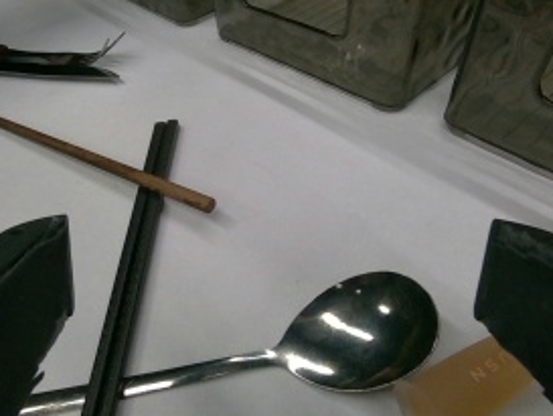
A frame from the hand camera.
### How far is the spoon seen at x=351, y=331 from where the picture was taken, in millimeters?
141

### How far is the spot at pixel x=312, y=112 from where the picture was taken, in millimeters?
243

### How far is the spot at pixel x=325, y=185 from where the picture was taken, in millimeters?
205

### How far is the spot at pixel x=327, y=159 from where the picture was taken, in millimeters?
217

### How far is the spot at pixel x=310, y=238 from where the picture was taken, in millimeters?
185

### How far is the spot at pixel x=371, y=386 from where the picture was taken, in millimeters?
138

